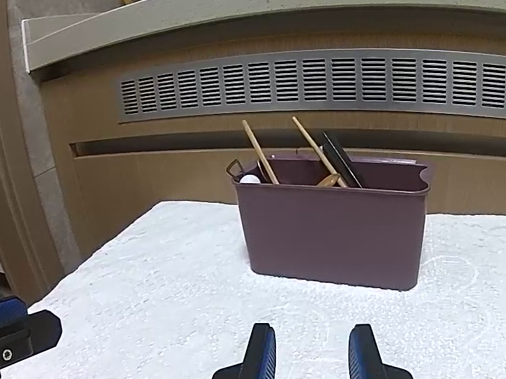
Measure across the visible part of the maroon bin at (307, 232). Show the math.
Actual size ≈ 17.7 cm
Edge pixels: (239, 207), (424, 227)
Size in pixels = √((424 - 239)² + (227 - 207)²) = 186 px
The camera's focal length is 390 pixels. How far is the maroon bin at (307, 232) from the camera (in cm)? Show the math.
Depth = focal length · actual size / size in pixels = 390 · 17.7 / 186 = 37.1 cm
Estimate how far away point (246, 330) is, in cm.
33.6
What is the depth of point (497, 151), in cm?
45.5
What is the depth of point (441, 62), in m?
0.42
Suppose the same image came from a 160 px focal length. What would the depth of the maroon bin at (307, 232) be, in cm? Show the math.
Depth = focal length · actual size / size in pixels = 160 · 17.7 / 186 = 15.2 cm
